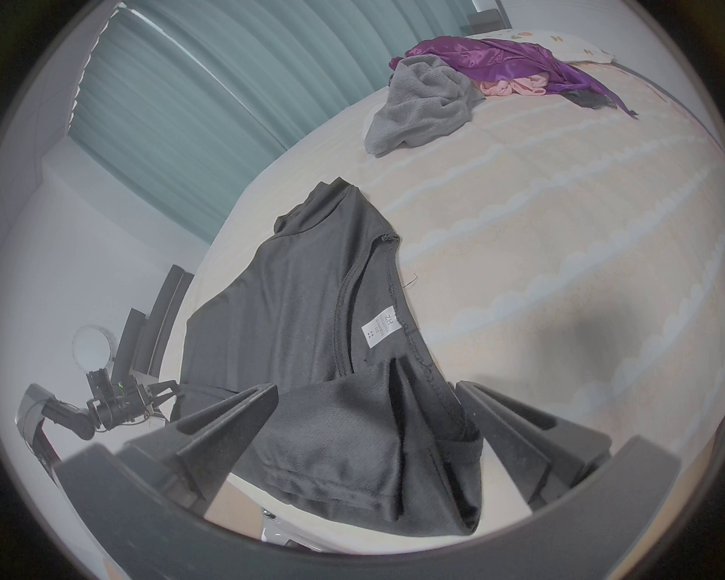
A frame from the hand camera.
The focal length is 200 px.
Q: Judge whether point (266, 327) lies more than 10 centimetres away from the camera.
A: yep
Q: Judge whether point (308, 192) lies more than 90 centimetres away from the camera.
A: nope
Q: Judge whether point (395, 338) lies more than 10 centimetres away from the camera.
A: yep
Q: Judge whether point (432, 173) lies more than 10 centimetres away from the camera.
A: yep
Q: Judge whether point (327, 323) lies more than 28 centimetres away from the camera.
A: nope
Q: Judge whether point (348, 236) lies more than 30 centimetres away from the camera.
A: nope
